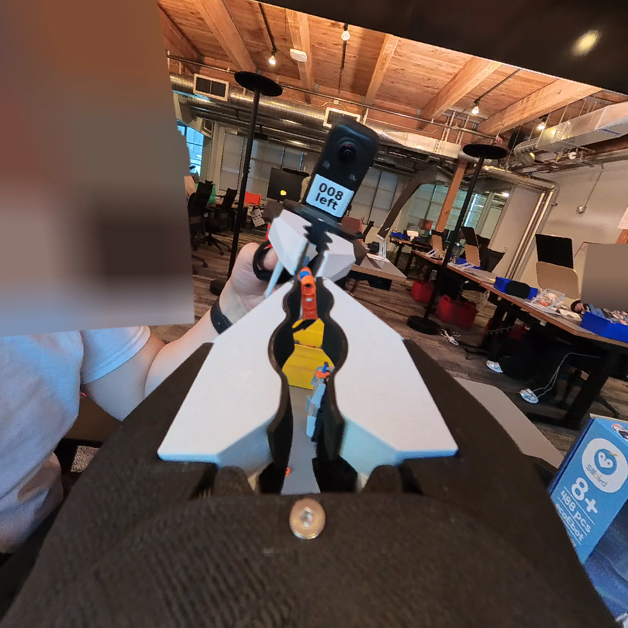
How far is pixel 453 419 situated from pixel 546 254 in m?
2.777

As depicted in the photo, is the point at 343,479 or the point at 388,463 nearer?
the point at 388,463

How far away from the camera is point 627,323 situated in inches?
72.21

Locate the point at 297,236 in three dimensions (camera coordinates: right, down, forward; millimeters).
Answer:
(-10, -47, 182)

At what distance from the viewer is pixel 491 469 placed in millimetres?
62

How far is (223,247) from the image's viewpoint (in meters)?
4.953

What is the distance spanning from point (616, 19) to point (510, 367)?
2.683 m

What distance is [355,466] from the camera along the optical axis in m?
0.075

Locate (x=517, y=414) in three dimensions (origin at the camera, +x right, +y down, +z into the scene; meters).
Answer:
(0.491, 0.243, 0.735)

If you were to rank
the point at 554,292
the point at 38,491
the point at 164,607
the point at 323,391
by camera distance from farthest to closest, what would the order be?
1. the point at 554,292
2. the point at 323,391
3. the point at 38,491
4. the point at 164,607

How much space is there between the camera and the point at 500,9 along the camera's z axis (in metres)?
2.137

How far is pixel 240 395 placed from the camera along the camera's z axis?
7.7 centimetres

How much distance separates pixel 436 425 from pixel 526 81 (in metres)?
6.384

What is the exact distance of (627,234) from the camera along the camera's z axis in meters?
2.746

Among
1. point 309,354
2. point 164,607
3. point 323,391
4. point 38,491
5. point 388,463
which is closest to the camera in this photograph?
point 164,607

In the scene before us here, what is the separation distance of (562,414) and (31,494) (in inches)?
116.90

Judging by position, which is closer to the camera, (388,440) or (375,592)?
(375,592)

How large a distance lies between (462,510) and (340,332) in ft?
0.183

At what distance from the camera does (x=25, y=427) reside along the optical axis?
298mm

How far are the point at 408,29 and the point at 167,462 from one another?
10.408 ft

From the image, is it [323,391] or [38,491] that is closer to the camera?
[38,491]

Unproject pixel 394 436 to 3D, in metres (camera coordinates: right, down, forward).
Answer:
(0.018, 0.027, 0.068)

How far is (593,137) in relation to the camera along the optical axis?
382.0cm
